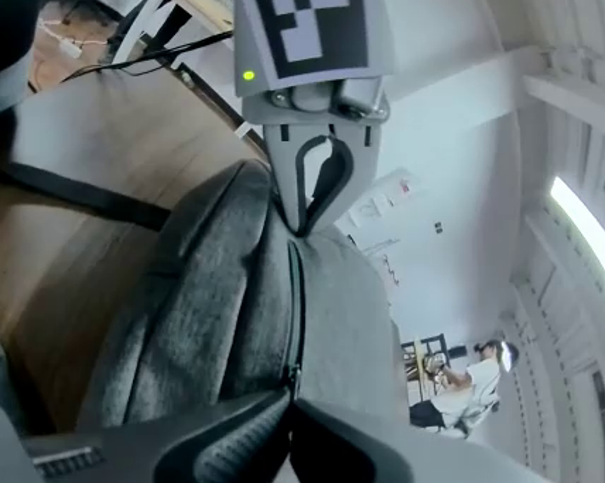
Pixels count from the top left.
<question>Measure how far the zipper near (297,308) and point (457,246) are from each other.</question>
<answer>Around 3520mm.</answer>
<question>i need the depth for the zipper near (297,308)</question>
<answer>Around 142mm.</answer>
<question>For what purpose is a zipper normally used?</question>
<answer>A zipper is normally used to open and close an item such as a bag or a garment.</answer>
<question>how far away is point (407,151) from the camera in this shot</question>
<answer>Around 2130mm.</answer>
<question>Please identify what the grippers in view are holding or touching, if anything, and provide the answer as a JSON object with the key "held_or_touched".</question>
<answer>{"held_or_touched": "grey fabric bag"}</answer>
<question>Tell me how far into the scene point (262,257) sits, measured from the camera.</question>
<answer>Around 149mm.</answer>
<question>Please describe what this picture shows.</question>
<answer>The picture shows robotic grippers at a grey fabric bag with a zipper on a wooden surface, in a white-walled room where a person in a white top is visible in the background.</answer>
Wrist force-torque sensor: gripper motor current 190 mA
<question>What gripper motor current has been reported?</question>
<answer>190 mA</answer>
